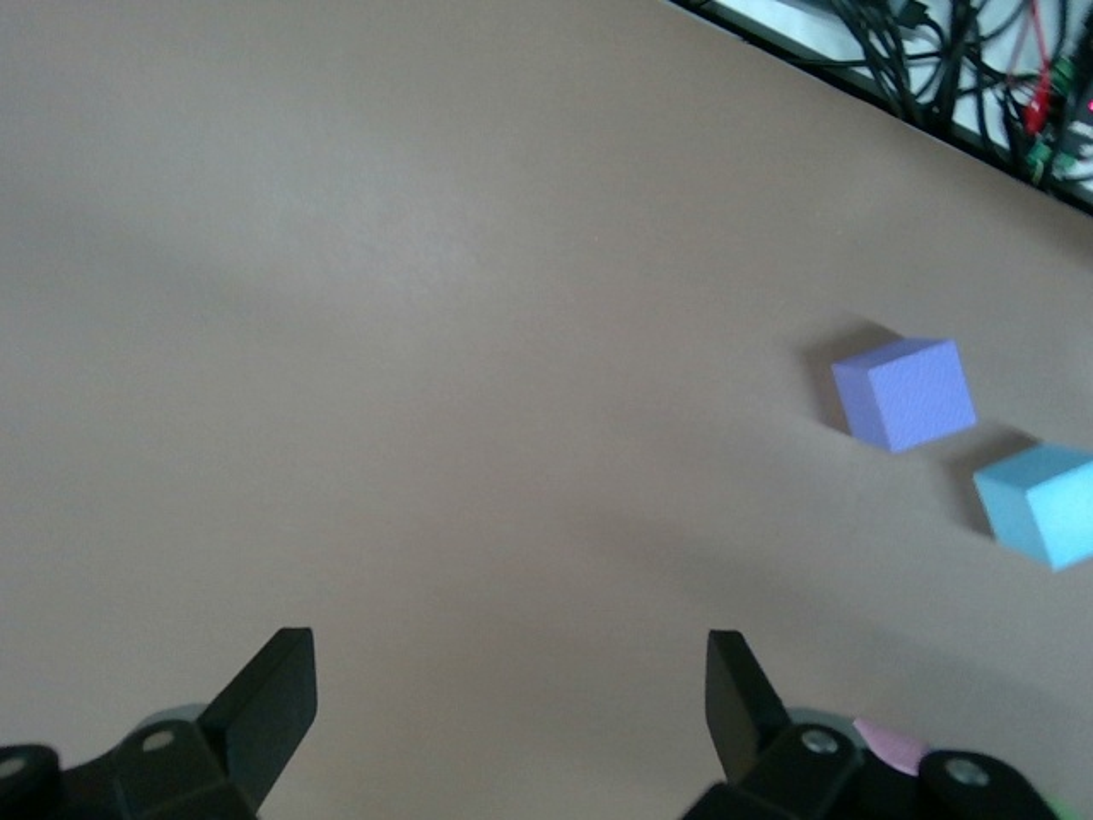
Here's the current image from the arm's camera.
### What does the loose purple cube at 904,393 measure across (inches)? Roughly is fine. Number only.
3

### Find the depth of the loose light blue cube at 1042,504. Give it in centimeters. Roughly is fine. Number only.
45

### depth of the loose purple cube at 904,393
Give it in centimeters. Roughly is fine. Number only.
44

